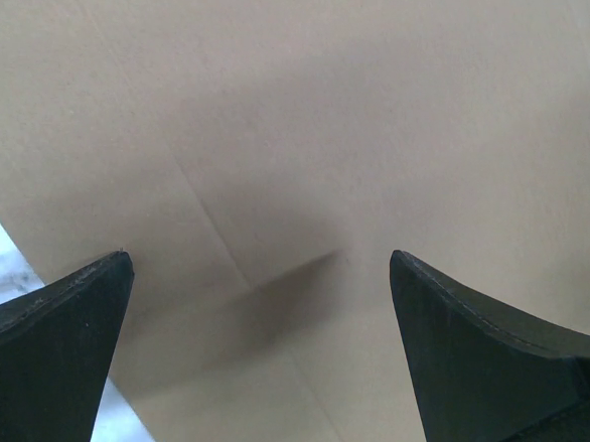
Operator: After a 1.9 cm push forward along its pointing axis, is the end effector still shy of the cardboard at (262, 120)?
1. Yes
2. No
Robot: 1.
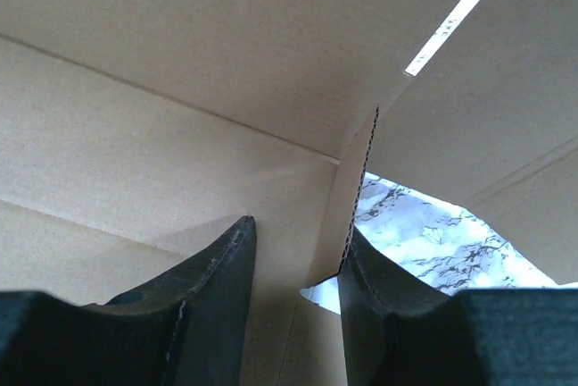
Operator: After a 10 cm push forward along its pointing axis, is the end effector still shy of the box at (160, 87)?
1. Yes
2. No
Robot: 2.
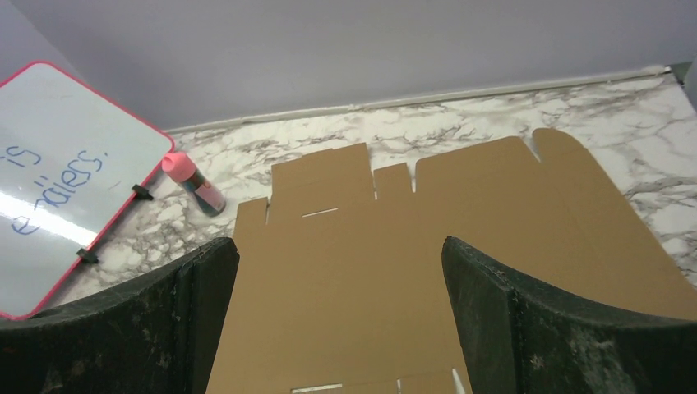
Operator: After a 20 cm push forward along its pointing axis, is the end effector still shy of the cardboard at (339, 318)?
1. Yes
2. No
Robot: 2.
